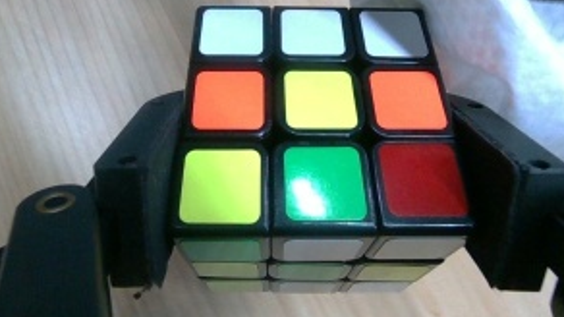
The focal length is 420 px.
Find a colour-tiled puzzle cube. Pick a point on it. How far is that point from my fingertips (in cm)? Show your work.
Where the fingertips would meet: at (301, 128), depth: about 11.2 cm
Colour-tiled puzzle cube: at (321, 209), depth: about 6.7 cm
Forward = object depth - fingertip depth = 6.7 - 11.2 = -4.5 cm
Right of the fingertips: about 0.0 cm
Down from the fingertips: about 1.0 cm
Total distance = sqrt(forward^2 + right^2 + down^2) = sqrt((-4.5)^2 + 0.0^2 + 1.0^2) = 4.6 cm
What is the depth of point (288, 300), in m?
0.179
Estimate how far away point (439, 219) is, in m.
0.066
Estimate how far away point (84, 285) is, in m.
0.046
